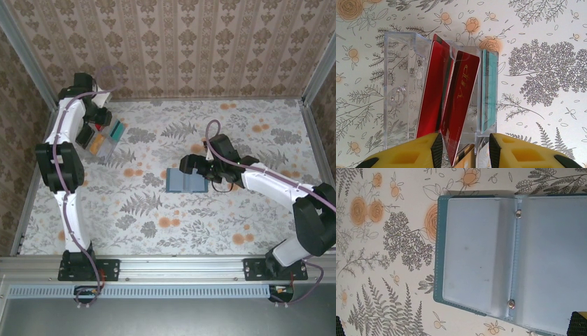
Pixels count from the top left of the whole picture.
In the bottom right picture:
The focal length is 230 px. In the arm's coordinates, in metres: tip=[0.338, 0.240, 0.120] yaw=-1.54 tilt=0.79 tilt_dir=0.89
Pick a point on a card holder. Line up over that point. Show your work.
Card holder: at (528, 260)
Spot straight below the gripper: (534, 287)
Error right in the picture ≈ -0.003 m
Error up in the picture ≈ 0.020 m
Picture right, in the arm's axes = (cos(yaw), sin(yaw)) = (cos(-1.54), sin(-1.54)) = (0.031, -1.000)
Picture up, in the arm's axes = (-sin(yaw), cos(yaw)) = (1.000, 0.031)
Move = error right × picture right + error up × picture up = -0.003 × (0.031, -1.000) + 0.020 × (1.000, 0.031) = (0.020, 0.004) m
Target = tip + move = (0.338, 0.240) + (0.020, 0.004) = (0.358, 0.244) m
Distance to move = √(0.020² + 0.004²) = 0.02040 m
Lined up before the move (within 0.02 m)? 0.02040 ≥ 0.02, so no
